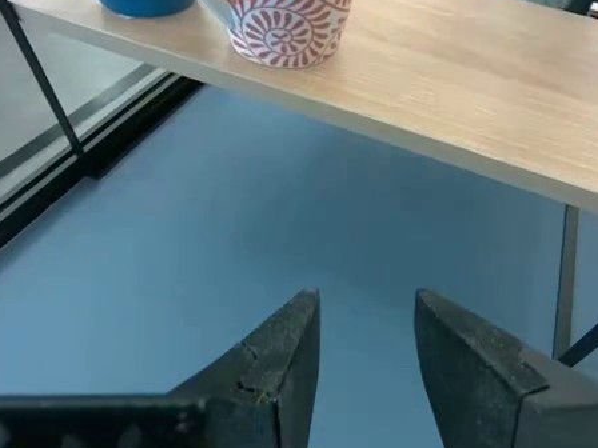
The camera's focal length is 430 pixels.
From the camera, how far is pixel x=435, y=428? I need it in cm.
About 25.9 centimetres
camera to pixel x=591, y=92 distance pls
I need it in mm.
About 236 millimetres
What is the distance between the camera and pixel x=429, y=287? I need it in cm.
About 32.3 centimetres
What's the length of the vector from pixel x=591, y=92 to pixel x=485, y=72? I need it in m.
About 0.062 metres
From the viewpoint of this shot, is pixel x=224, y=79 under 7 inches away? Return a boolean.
False
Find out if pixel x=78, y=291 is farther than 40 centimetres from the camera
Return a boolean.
False
